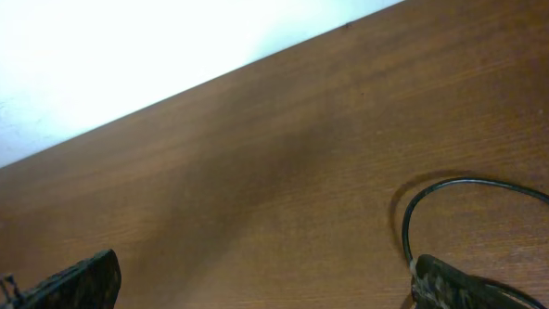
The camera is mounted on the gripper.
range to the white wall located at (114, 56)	458 mm.
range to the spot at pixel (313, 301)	308 mm.
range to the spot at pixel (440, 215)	289 mm.
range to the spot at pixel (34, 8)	382 mm.
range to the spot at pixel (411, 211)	296 mm.
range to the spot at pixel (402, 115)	344 mm.
